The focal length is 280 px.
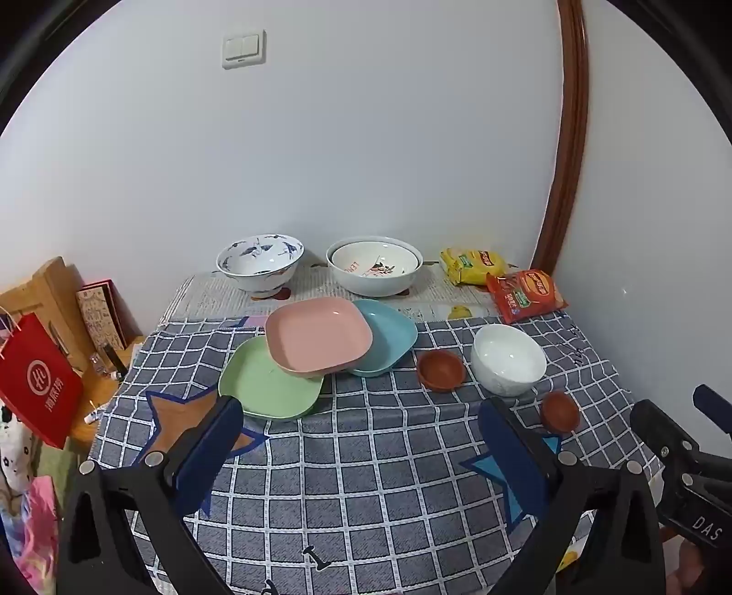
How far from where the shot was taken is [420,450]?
1.024ft

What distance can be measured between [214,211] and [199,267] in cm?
15.4

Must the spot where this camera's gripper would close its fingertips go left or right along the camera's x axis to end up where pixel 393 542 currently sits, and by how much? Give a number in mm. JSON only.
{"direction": "right", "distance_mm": 33}

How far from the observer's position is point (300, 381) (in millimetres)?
377

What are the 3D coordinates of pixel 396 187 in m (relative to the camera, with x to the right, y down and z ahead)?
(0.081, -0.297, 0.590)

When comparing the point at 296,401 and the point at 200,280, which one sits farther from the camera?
the point at 200,280

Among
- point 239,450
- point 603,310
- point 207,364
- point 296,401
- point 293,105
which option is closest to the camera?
point 239,450

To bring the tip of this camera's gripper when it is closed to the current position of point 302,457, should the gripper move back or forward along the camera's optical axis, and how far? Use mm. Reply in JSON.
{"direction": "forward", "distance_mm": 159}

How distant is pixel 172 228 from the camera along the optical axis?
21.67 inches

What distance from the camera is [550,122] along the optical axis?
1.600 ft

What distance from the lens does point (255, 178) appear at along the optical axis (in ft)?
1.736

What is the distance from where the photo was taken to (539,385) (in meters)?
0.370

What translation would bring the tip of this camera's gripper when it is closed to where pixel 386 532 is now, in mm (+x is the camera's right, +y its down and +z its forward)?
(27, 189, 100)

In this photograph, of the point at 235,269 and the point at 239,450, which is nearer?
the point at 239,450

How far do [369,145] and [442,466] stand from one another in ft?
1.964

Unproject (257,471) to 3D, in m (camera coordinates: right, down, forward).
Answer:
(-0.120, 0.177, 0.277)

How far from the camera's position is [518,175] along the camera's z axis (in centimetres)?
58.9

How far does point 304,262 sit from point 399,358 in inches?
15.01

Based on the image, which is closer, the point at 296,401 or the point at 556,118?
the point at 296,401

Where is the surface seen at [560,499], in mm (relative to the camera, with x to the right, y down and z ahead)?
(55, 50, 51)

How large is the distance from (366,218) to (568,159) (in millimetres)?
596

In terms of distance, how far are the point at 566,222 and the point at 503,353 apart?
52.4 cm

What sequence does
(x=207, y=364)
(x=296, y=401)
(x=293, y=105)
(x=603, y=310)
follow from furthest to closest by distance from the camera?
1. (x=603, y=310)
2. (x=293, y=105)
3. (x=207, y=364)
4. (x=296, y=401)

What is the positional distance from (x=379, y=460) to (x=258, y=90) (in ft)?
2.247

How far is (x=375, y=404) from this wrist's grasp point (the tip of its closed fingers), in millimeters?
245

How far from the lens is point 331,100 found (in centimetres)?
45.1

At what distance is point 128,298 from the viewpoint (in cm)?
62.4
